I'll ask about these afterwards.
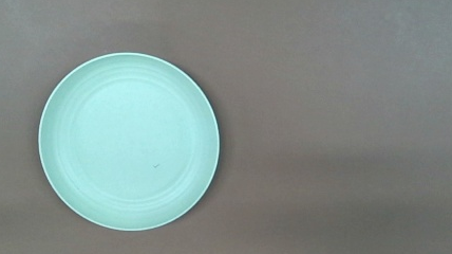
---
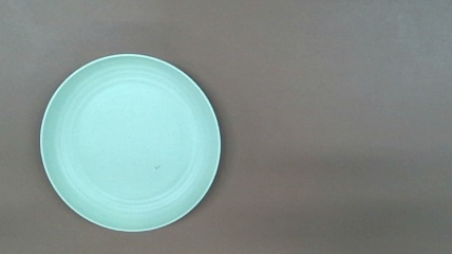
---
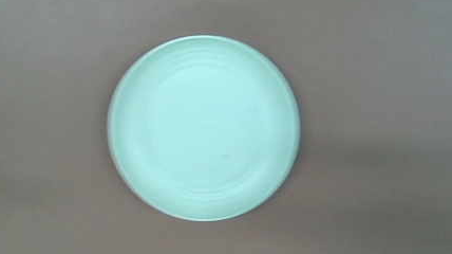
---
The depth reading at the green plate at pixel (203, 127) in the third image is 0.51 m.
